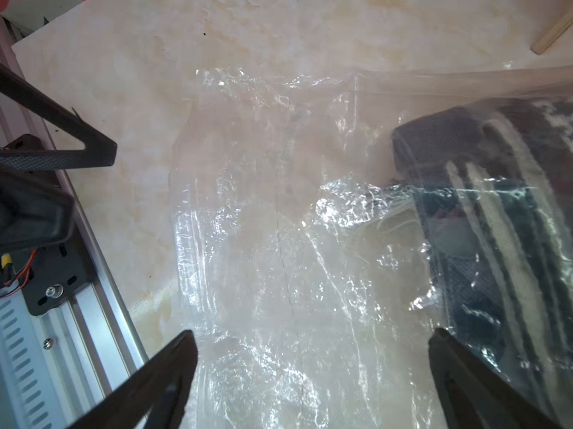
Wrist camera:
1. In this image, is pixel (457, 384) over 6 in away from the camera? (Y/N)
N.
2. In this image, is pixel (555, 67) over 4 in away from the camera? (Y/N)
Y.
3. In this image, is pixel (81, 306) over 6 in away from the camera? (Y/N)
Y.
4. In this image, is pixel (149, 293) over 19 in away from the camera? (Y/N)
N.
